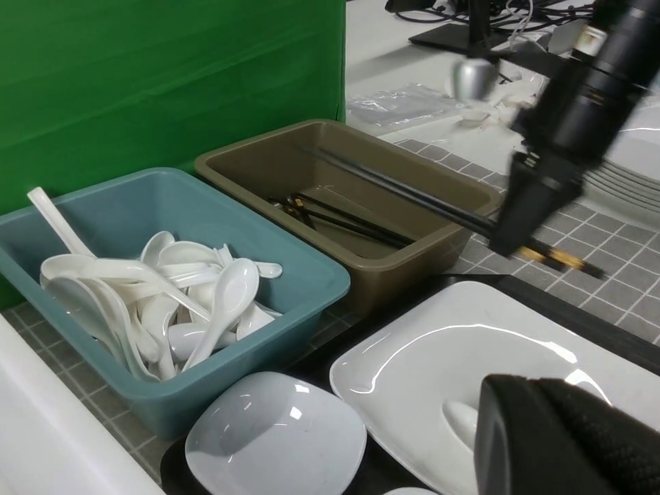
The spot at column 52, row 33 sits fifty-six centimetres from the camera.
Between the spot at column 141, row 368 and the spot at column 526, row 162, the one that comes first in depth is the spot at column 526, row 162.
Of the spot at column 113, row 188 and the spot at column 295, row 127, the one nearer the lens is the spot at column 113, row 188.
The spot at column 368, row 29 and the spot at column 141, row 368 sit about one hundred twenty-one centimetres from each other.
The distance from the spot at column 52, row 33 to the spot at column 526, row 162 is forty-three centimetres.
